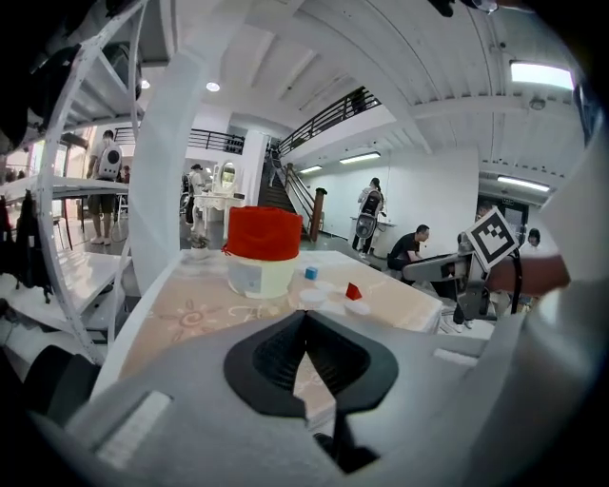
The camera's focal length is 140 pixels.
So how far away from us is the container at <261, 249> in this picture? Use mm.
278 mm.

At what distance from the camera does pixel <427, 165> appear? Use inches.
87.9 in.

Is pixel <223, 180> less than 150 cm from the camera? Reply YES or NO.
NO.

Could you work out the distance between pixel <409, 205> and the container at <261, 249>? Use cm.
343.5 cm.

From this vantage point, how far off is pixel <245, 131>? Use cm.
477.3 cm.

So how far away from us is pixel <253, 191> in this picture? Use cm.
260.7 cm.

